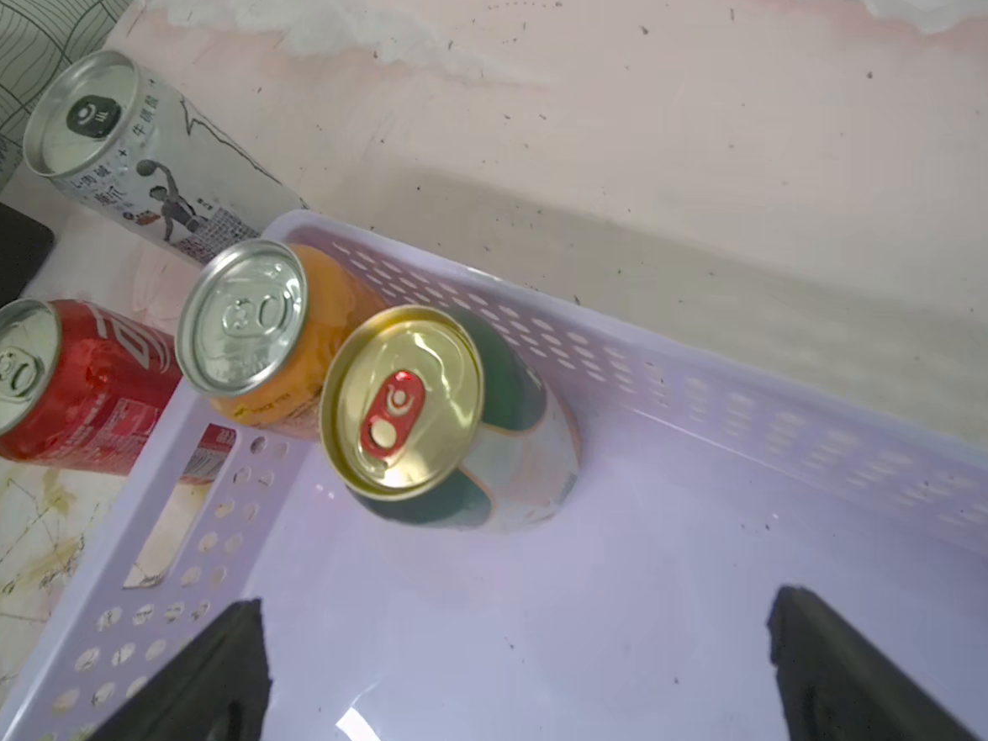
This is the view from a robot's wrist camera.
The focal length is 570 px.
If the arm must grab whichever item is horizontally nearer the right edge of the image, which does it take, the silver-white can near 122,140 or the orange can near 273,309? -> the orange can
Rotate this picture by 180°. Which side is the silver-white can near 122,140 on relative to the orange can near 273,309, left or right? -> right
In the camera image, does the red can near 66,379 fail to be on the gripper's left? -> no
